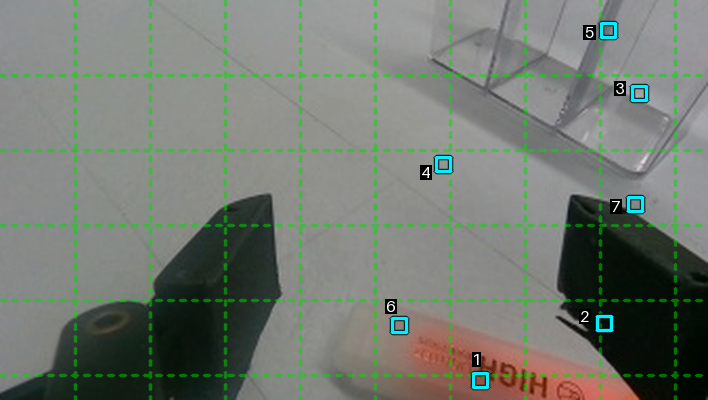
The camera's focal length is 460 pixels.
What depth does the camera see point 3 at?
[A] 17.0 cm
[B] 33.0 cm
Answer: [A]
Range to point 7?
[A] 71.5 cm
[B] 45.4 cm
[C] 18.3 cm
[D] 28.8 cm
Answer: [C]
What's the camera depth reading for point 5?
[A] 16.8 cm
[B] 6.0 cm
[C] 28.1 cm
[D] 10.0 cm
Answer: [A]
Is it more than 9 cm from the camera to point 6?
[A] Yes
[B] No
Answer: [A]
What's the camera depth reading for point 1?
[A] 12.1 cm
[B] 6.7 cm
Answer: [A]
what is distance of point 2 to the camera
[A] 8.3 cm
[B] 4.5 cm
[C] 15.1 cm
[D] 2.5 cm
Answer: [A]
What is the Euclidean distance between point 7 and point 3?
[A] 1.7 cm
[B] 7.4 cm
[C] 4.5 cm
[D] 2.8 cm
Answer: [C]
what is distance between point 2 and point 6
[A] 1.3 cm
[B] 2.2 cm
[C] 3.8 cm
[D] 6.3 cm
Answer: [D]
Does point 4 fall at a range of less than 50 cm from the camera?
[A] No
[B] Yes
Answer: [B]
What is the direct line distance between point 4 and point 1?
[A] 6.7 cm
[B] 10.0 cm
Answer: [B]
